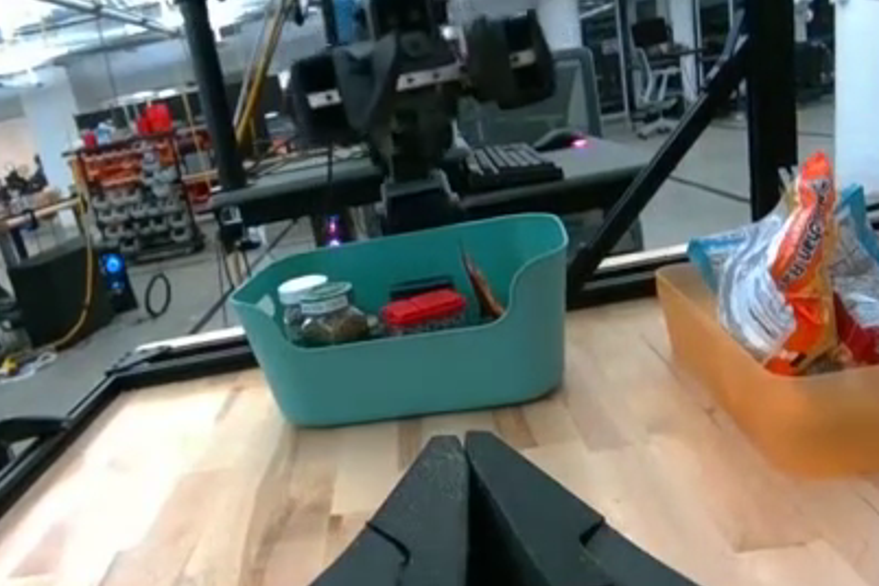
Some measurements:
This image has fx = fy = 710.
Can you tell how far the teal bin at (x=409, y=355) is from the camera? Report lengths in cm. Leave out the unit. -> 54.0
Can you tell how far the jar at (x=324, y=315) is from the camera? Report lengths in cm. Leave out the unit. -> 57.2
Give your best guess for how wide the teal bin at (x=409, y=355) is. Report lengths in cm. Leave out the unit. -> 25.1
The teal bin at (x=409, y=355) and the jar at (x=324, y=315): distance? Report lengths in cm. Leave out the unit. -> 8.1
